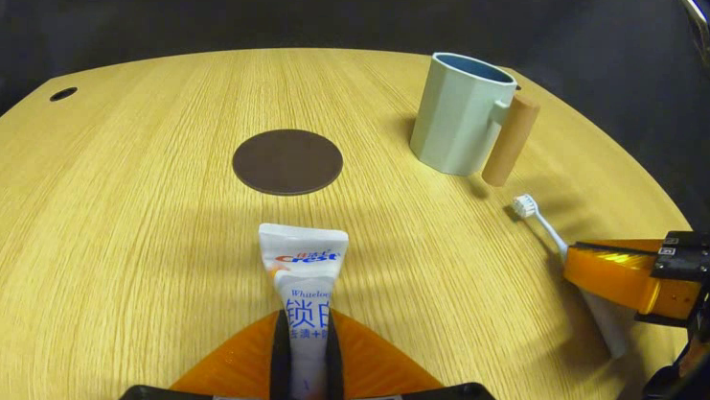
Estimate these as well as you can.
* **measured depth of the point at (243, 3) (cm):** 39
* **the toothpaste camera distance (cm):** 13
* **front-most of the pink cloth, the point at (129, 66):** No pink cloth in view
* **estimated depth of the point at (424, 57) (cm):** 54
